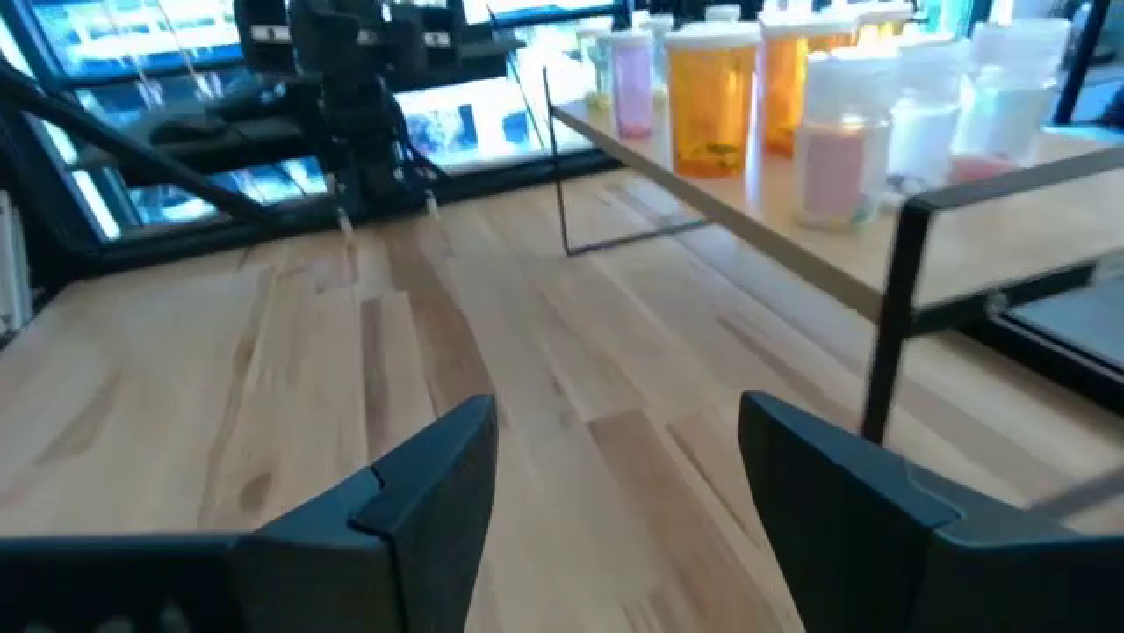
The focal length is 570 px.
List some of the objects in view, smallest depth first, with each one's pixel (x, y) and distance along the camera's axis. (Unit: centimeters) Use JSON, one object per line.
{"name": "clear plastic jar", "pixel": [845, 129], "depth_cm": 20.2}
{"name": "clear plastic jar", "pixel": [1010, 85], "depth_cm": 23.0}
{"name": "clear plastic jar", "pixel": [926, 115], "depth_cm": 23.5}
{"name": "clear plastic jar", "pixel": [712, 72], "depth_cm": 26.8}
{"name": "clear plastic jar", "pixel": [789, 39], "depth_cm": 27.5}
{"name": "clear plastic jar", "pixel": [631, 51], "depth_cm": 36.5}

